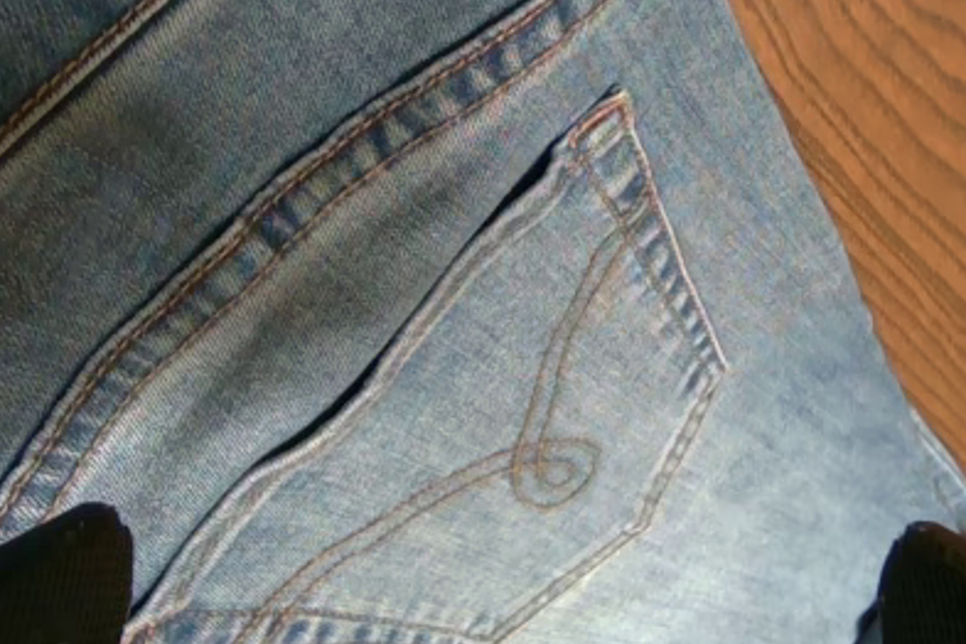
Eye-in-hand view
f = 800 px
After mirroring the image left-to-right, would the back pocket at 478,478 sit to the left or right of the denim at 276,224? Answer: Left.
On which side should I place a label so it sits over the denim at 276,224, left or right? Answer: Left.
